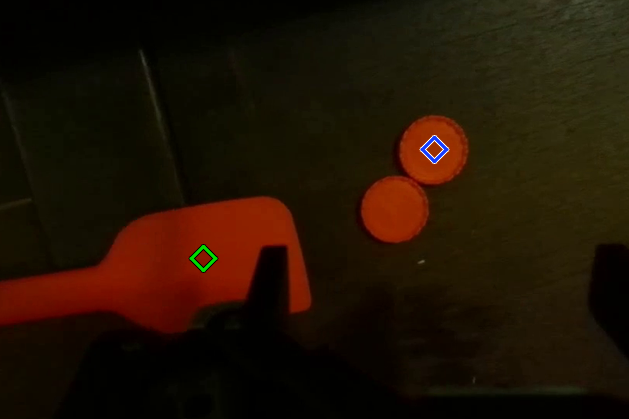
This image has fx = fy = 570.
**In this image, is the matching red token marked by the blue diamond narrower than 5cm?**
yes

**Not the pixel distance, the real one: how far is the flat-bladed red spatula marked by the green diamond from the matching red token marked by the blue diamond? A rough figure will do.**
12cm

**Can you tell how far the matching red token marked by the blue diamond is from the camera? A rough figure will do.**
26cm

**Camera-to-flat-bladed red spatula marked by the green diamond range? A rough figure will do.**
27cm

